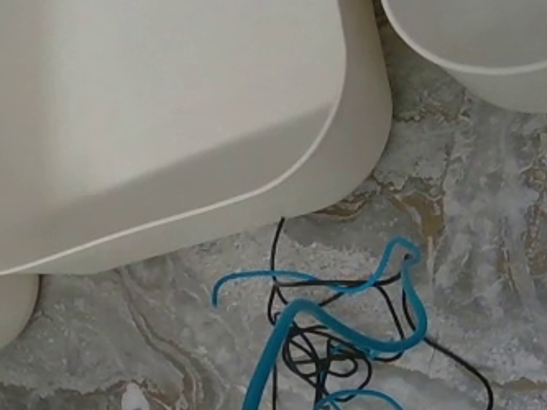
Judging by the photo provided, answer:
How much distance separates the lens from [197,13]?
39.2 centimetres

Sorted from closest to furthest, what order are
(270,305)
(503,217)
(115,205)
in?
1. (503,217)
2. (270,305)
3. (115,205)

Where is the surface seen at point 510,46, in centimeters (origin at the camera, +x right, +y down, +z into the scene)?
(10.3, -6.9, 29.0)

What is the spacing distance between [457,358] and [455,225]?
0.058 metres

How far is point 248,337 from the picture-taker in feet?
1.104

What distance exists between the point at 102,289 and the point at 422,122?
0.716 feet

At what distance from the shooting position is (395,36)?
326 millimetres

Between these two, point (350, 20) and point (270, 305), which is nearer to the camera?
point (350, 20)

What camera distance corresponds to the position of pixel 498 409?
0.270 meters

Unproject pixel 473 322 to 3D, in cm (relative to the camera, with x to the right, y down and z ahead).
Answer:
(8.6, 5.1, 28.2)

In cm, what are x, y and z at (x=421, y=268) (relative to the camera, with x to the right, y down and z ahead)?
(6.7, 2.9, 29.8)

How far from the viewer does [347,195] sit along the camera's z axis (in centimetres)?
32.4

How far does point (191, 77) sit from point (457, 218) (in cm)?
18.0

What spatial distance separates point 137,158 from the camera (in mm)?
397

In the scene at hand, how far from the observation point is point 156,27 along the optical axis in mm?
408

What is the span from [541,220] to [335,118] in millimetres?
101

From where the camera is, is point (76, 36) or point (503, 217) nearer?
point (503, 217)

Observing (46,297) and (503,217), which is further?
(46,297)

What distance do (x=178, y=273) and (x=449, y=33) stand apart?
0.191m

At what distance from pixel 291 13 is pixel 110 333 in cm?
21.7

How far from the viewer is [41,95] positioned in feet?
1.434

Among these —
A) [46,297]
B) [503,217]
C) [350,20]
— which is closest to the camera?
[350,20]

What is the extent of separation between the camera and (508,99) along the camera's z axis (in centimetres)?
25.4
